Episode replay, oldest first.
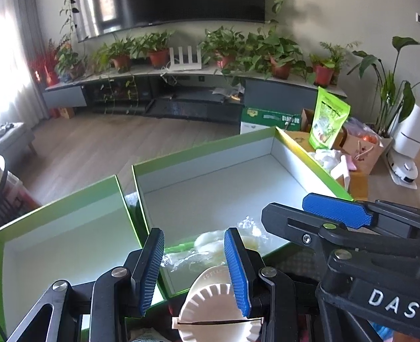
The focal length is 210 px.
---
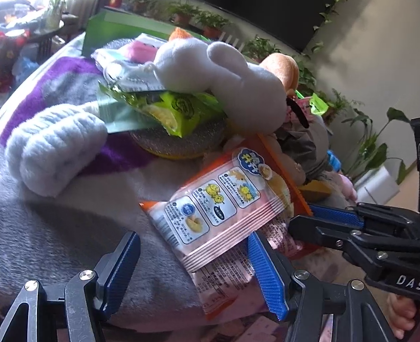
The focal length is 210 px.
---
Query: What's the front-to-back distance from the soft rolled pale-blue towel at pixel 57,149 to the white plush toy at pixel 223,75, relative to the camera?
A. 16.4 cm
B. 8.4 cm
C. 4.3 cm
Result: C
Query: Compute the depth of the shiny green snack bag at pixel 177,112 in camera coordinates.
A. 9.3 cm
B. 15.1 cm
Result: B
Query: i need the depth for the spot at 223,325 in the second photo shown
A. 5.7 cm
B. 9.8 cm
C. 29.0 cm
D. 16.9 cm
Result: D
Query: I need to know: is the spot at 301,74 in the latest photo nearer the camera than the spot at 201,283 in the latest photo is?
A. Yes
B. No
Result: B
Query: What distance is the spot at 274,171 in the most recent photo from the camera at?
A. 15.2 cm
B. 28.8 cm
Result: A
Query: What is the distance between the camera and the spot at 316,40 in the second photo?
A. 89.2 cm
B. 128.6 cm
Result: B
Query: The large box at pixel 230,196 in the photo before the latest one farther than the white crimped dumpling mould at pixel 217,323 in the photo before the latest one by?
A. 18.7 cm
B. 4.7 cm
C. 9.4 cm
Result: A
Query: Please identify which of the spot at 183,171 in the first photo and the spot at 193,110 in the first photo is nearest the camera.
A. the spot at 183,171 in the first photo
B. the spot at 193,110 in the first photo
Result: A
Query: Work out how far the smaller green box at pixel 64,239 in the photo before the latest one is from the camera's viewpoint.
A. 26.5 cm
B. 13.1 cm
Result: A
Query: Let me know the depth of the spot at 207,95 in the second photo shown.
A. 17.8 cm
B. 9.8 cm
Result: A
